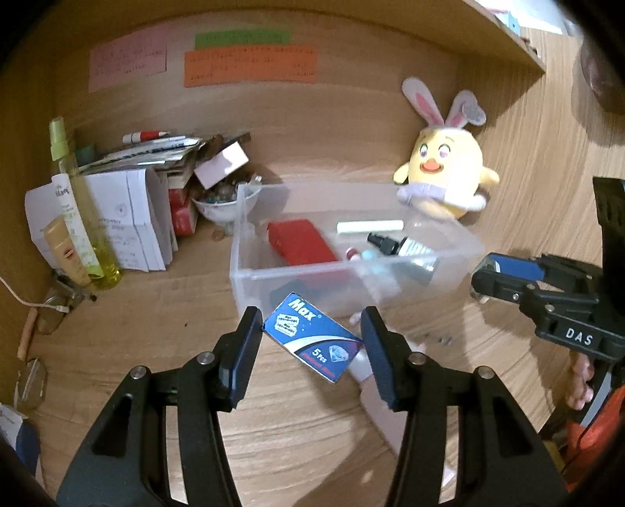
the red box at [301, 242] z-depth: 27.5 cm
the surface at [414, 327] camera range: 22.6 cm
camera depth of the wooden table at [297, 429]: 14.3 cm
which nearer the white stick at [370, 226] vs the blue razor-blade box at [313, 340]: the blue razor-blade box
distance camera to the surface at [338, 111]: 36.4 cm
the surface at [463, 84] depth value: 34.1 cm
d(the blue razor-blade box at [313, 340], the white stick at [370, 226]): 26.2 cm
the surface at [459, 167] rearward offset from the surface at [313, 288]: 13.7 cm
